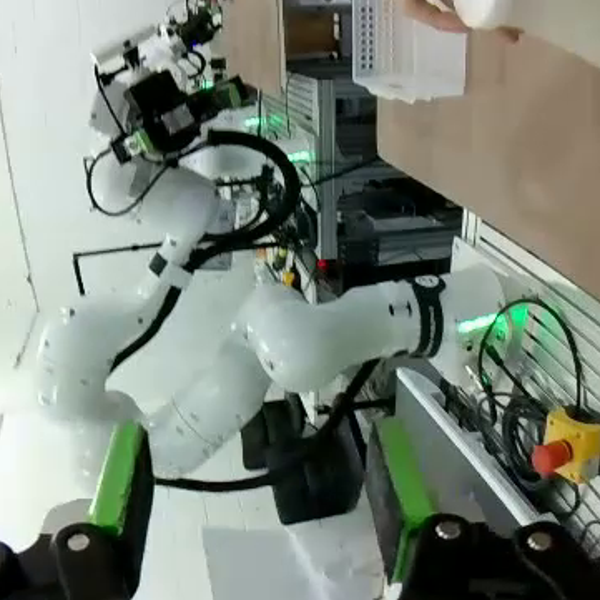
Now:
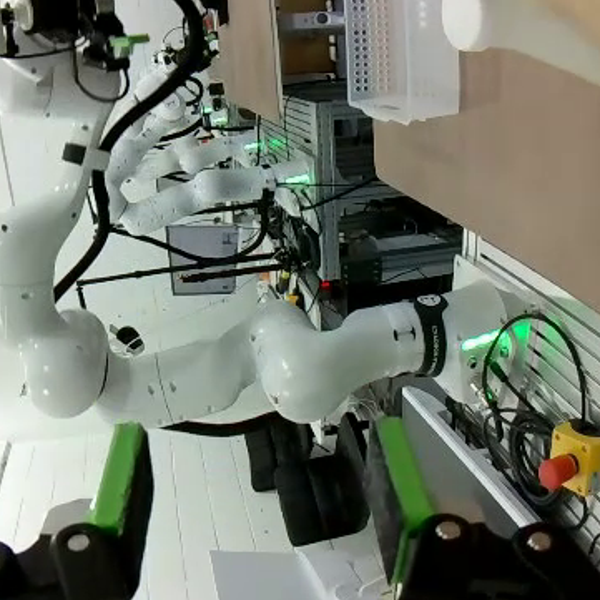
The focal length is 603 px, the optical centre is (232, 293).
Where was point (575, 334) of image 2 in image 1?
[573, 321]
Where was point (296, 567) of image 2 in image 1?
[287, 547]
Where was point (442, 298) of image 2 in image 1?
[440, 279]
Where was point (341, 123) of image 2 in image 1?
[342, 102]
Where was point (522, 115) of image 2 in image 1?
[527, 98]
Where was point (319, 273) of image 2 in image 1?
[317, 252]
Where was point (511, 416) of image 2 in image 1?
[505, 400]
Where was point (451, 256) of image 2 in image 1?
[449, 239]
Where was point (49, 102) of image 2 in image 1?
moved
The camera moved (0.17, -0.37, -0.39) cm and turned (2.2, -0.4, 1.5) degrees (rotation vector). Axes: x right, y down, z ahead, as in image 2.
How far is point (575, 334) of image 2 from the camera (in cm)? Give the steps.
In image 1: (573, 321)
Lens distortion: too large to triangulate
Depth by eye: about 71.4 cm
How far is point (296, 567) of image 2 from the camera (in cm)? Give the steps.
In image 1: (287, 547)
Lens distortion: too large to triangulate
Depth by eye: about 134.7 cm
